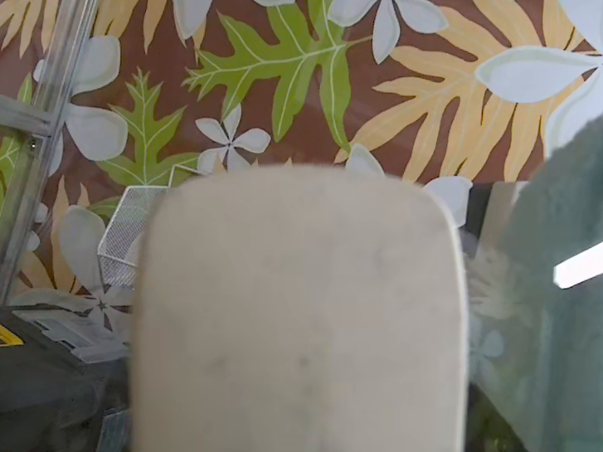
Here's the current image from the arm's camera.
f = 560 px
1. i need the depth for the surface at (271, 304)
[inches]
It's roughly 2.4 inches from the lens.
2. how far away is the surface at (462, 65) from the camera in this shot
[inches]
It's roughly 27.8 inches from the lens.
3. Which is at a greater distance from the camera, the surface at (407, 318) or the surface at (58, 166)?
The farther one is the surface at (58, 166).
